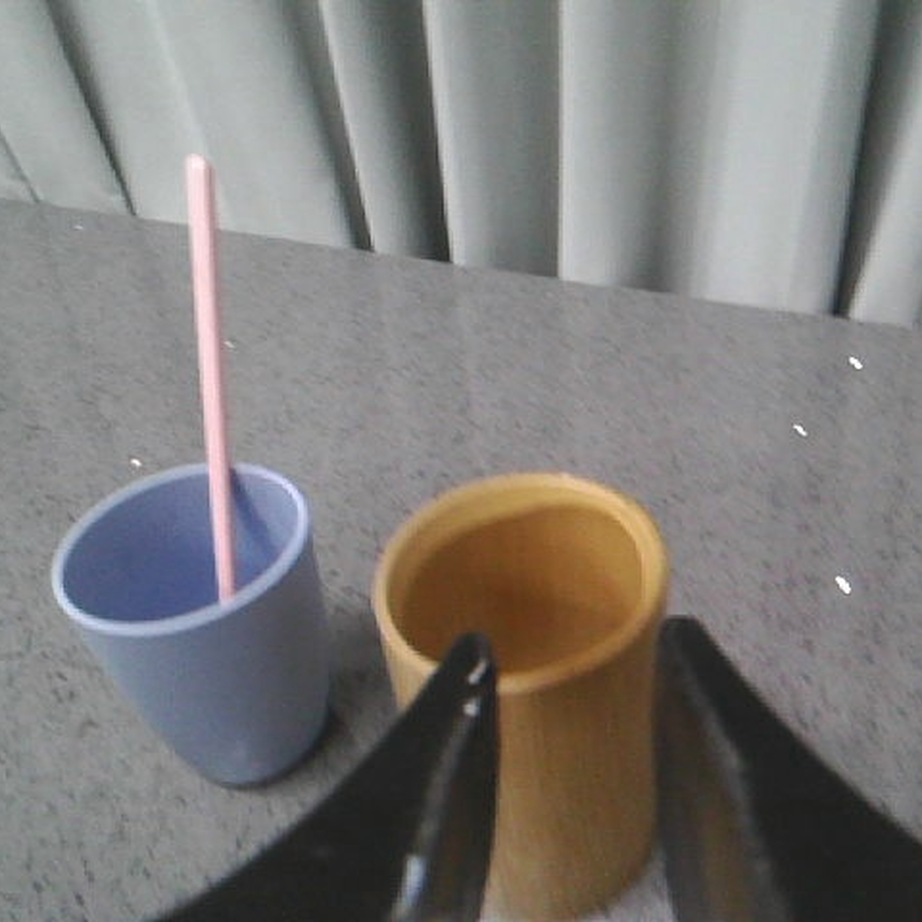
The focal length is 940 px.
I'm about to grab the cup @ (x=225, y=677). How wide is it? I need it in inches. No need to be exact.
~3 inches.

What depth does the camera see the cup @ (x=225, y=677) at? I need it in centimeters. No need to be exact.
~30 centimeters.

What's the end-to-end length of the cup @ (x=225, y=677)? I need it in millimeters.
~114 millimeters.

